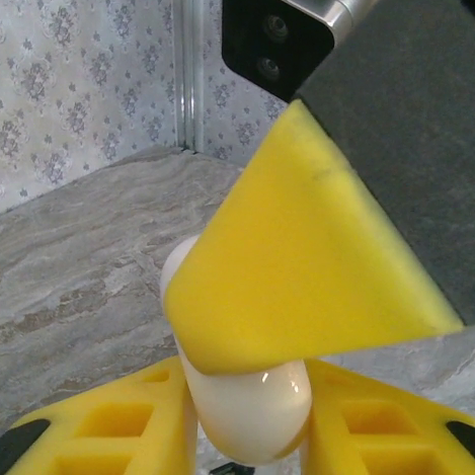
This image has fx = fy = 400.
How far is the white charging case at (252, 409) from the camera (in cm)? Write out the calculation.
Real span ≈ 1.9 cm
Edges: (194, 402), (307, 417)
Span in the image = √((307 - 194)² + (417 - 402)²) = 114 px
Distance from the camera = focal length · real span / span in the image = 400 · 1.9 / 114 = 6.7 cm
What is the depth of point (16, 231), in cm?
52.3
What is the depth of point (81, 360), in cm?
36.0
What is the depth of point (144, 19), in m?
0.678
